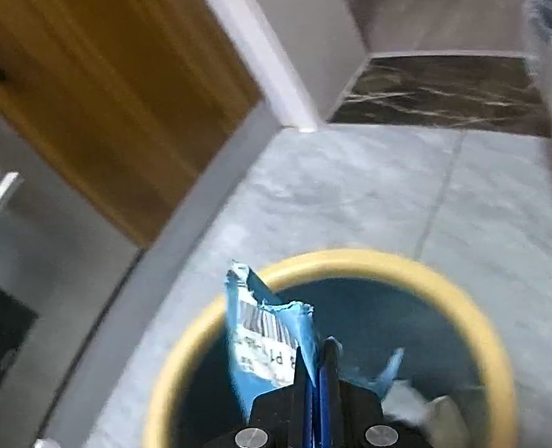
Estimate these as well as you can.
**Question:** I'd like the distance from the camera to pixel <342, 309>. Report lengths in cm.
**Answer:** 33.1 cm from the camera.

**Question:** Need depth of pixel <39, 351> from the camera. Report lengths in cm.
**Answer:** About 57.5 cm.

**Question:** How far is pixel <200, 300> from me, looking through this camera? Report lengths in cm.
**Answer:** 72.8 cm.

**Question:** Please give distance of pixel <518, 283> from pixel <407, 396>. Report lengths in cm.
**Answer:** It comes to 22.6 cm.

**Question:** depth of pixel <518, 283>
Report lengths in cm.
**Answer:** Roughly 46.9 cm.

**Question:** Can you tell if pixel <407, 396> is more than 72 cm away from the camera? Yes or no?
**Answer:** no

